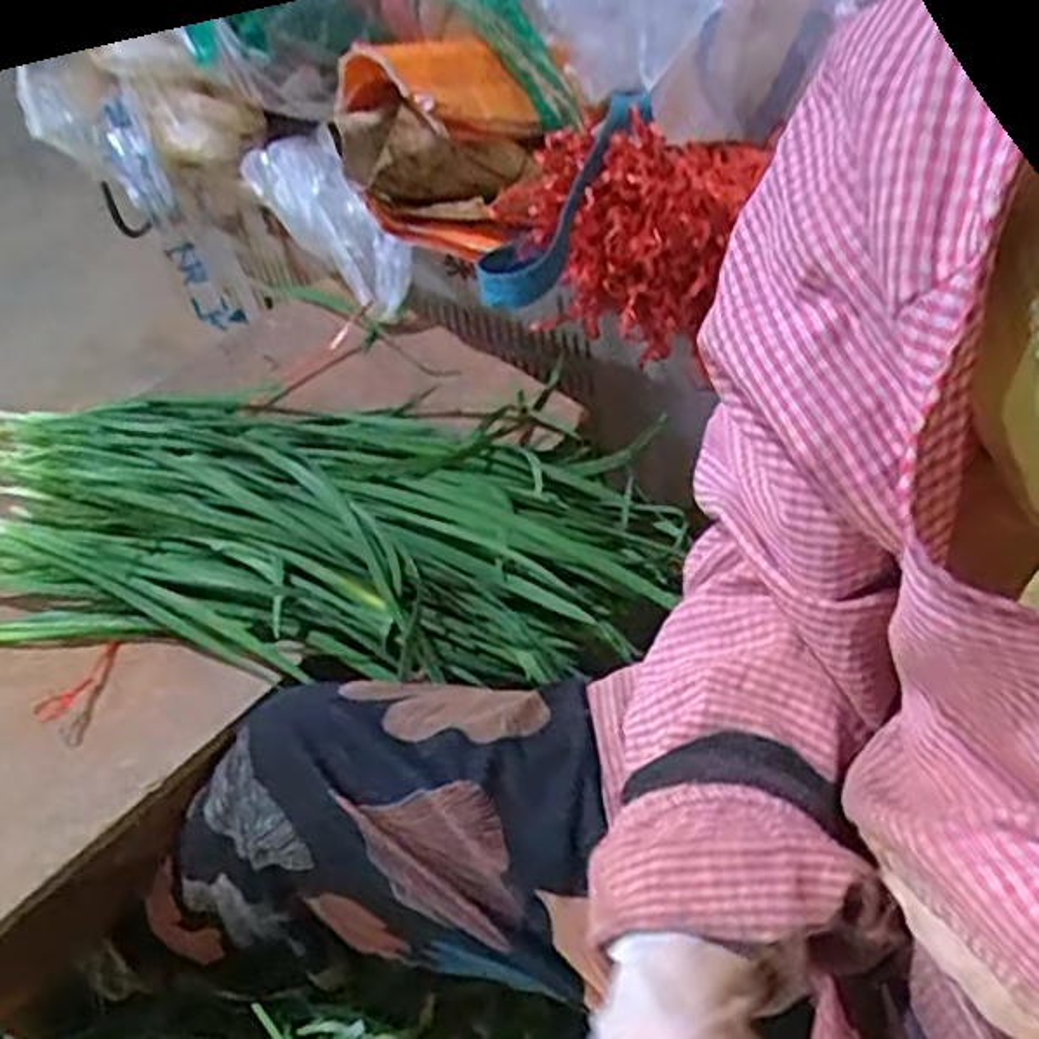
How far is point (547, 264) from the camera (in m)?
0.640
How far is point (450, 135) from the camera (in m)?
0.699
